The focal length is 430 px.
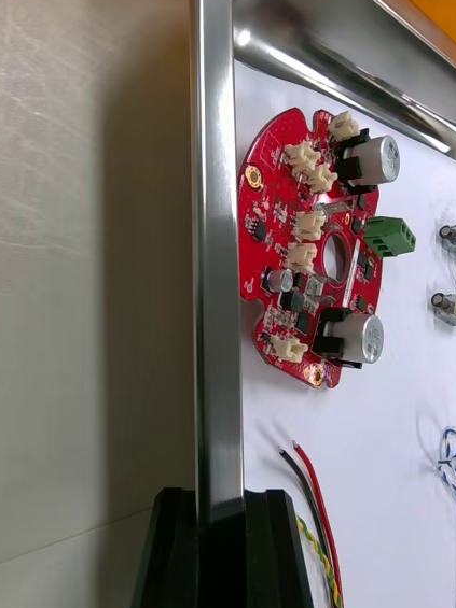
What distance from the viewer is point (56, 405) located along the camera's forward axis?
10.1 centimetres

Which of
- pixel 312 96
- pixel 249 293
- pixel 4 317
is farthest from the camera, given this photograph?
pixel 312 96

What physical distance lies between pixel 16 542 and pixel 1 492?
12 mm

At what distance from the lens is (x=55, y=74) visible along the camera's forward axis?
10.4cm

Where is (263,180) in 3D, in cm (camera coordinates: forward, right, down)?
(14.2, 1.2, -4.2)

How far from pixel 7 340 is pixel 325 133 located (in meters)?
0.136

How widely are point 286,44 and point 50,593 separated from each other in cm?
18.9

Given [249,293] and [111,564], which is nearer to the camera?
[111,564]

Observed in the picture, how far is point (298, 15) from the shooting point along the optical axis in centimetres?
15.1

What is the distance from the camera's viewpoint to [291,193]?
0.495 ft

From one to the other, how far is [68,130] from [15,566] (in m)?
0.103

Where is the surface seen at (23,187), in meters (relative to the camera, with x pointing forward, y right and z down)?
(0.098, -0.048, -0.027)

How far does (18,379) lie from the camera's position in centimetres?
9.6

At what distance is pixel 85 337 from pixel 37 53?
0.231 ft

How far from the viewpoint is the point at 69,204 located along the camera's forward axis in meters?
0.105

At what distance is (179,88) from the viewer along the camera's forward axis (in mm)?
129

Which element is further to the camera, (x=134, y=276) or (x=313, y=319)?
(x=313, y=319)

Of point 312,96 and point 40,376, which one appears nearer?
point 40,376

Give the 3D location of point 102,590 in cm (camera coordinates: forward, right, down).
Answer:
(10.6, -3.1, 7.1)

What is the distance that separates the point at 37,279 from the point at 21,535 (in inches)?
2.28

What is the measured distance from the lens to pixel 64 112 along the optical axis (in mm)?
105

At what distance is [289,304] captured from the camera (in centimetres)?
14.6

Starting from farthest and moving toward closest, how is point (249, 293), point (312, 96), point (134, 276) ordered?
point (312, 96) → point (249, 293) → point (134, 276)
